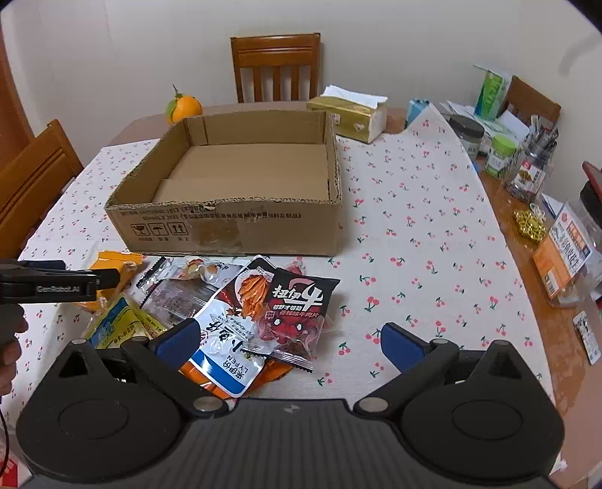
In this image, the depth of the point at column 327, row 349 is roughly 9.4 inches.
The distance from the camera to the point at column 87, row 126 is 49.7 inches.
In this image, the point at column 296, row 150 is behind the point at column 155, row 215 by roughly 6.9 inches.
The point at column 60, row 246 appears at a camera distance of 13.2 inches.
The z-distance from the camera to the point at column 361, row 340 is 9.5 inches.
